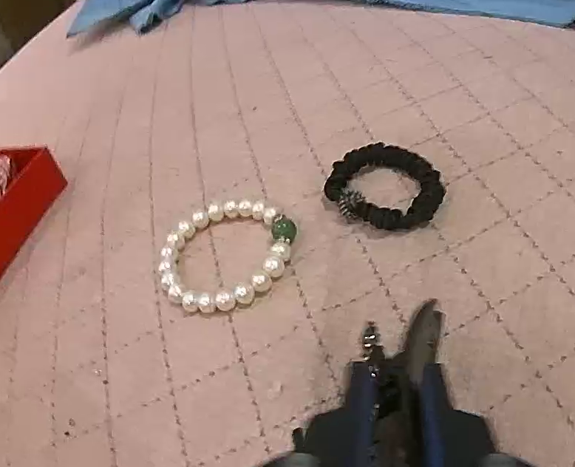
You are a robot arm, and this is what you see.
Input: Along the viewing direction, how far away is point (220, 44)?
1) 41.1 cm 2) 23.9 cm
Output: 1)
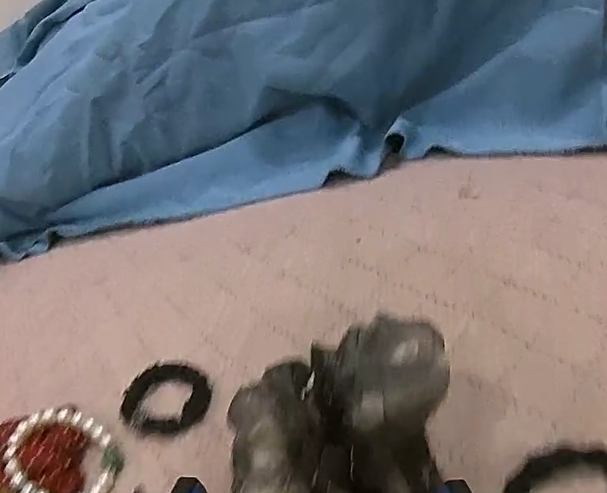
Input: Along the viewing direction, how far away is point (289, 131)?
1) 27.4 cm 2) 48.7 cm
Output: 2)
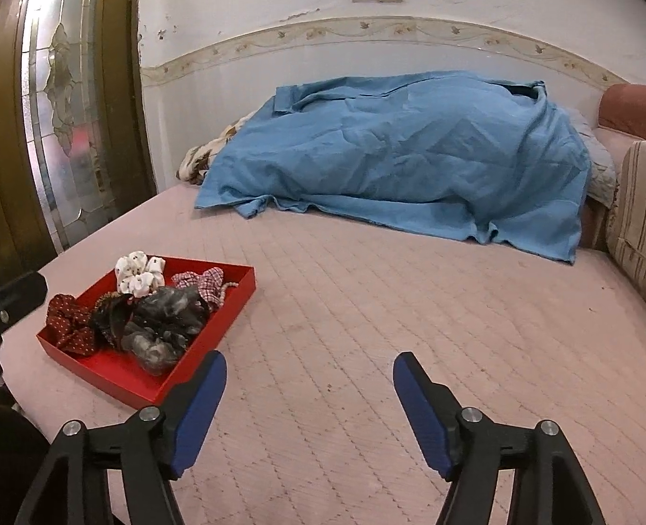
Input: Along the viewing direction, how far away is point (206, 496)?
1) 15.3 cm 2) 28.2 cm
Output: 1)
